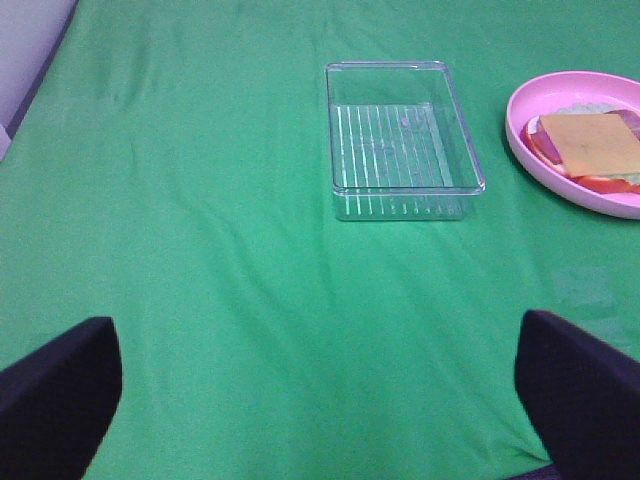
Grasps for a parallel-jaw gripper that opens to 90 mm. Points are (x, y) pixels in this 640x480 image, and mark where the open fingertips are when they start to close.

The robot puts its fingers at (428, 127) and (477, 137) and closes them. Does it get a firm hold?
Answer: Yes

